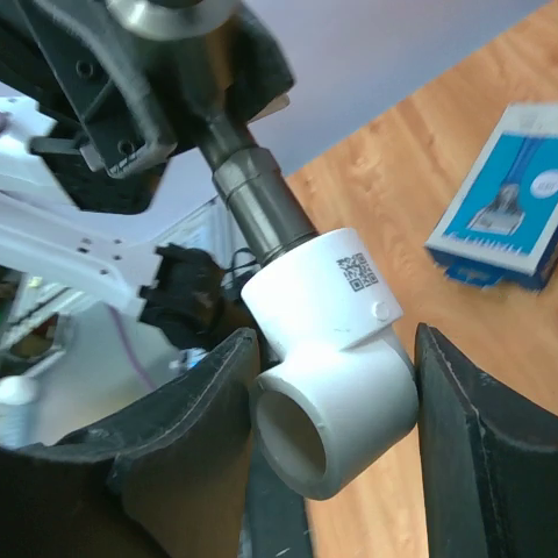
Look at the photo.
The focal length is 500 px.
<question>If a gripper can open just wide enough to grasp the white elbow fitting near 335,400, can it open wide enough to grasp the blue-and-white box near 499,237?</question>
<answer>no</answer>
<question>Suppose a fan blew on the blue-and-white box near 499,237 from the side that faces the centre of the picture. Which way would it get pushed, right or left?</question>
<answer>right</answer>
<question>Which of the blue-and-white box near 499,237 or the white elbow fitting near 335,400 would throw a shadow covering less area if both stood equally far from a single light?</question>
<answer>the white elbow fitting</answer>
